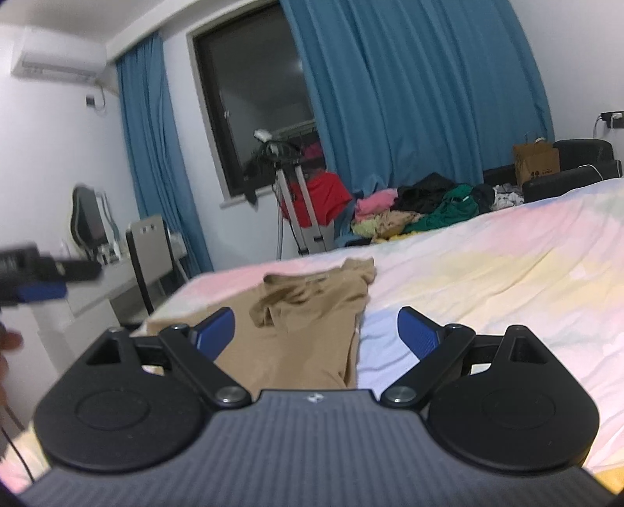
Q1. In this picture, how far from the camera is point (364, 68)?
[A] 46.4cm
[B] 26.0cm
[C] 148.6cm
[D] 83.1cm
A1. [C]

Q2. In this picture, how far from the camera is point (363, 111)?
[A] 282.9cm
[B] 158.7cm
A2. [B]

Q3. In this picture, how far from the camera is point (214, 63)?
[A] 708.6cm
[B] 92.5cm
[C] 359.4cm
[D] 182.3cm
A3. [D]

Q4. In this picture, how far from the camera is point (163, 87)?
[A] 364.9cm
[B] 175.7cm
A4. [B]

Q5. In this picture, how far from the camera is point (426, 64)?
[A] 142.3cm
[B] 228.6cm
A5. [A]

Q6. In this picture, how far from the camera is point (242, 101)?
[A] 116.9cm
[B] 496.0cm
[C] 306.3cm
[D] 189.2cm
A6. [D]

